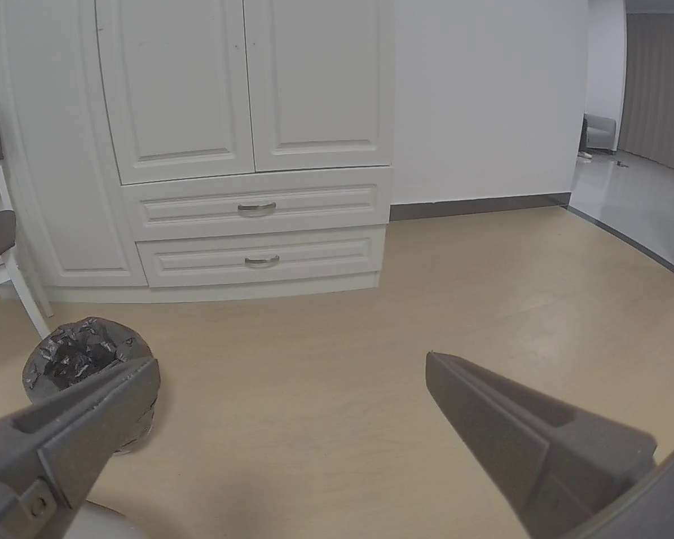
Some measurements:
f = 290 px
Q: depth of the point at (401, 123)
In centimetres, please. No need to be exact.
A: 129 cm
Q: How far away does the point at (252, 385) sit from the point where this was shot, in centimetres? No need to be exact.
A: 71 cm
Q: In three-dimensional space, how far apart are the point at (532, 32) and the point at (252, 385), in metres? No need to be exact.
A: 2.07 m
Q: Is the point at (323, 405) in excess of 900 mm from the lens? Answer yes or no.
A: no
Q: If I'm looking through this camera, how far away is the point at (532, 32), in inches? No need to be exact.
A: 45 in
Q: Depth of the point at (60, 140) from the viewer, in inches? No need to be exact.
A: 21 in
